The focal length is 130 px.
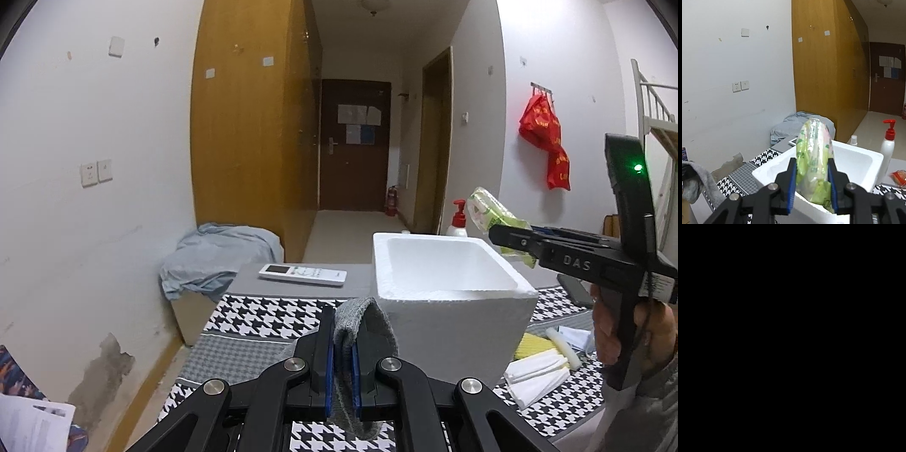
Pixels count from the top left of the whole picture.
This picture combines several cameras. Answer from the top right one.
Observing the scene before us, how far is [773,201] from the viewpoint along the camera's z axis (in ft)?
0.214

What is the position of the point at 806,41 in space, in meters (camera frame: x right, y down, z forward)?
(0.127, -0.847, 1.404)

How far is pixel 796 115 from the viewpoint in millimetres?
1707

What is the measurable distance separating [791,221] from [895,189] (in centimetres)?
31.9

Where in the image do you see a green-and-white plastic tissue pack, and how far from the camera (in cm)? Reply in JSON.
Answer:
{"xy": [813, 153], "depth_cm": 10.7}

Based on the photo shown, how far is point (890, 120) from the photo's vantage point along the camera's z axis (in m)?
0.260

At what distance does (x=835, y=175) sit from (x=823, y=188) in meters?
0.015

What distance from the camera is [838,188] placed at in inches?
2.76

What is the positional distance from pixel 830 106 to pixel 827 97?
0.099 m

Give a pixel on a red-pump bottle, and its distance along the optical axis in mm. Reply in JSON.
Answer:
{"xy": [887, 144], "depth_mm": 259}

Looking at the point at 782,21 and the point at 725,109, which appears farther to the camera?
the point at 782,21

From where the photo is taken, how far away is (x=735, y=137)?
1124 millimetres

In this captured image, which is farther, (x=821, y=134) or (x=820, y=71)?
(x=820, y=71)

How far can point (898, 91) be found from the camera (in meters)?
2.667

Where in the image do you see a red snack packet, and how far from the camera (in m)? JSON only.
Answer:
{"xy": [901, 177], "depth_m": 0.254}

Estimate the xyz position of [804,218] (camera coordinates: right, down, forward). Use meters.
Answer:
(0.008, 0.123, 0.115)

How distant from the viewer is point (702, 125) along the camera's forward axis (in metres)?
0.869

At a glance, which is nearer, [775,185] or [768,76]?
[775,185]

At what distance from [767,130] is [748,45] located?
0.924 meters

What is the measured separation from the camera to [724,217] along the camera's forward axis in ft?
0.166
